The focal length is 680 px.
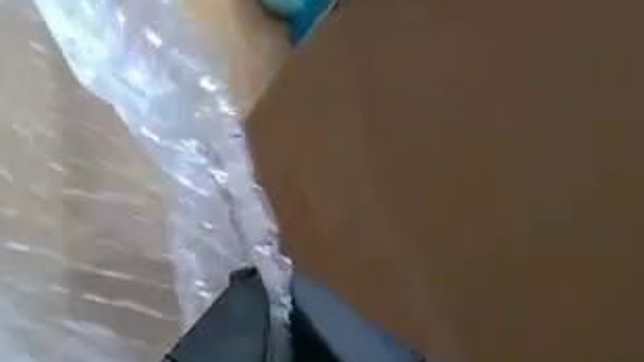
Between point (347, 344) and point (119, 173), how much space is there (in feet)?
0.986

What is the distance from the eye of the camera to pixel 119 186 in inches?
13.88

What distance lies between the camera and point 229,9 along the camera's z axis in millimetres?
496

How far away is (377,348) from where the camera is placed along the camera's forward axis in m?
0.079

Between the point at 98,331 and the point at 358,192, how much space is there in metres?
0.142

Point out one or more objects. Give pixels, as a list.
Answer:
- brown box wall (603,152)

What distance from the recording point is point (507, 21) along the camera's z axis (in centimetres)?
21.6

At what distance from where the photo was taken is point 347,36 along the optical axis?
0.863 feet

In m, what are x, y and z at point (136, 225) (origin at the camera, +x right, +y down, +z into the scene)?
(-0.098, 0.023, 0.344)

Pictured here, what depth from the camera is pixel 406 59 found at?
24.4 cm

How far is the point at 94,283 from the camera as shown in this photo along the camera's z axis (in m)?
0.315

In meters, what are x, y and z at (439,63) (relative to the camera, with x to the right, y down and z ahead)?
(0.038, -0.039, 0.234)

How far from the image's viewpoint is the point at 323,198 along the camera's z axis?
0.273 metres
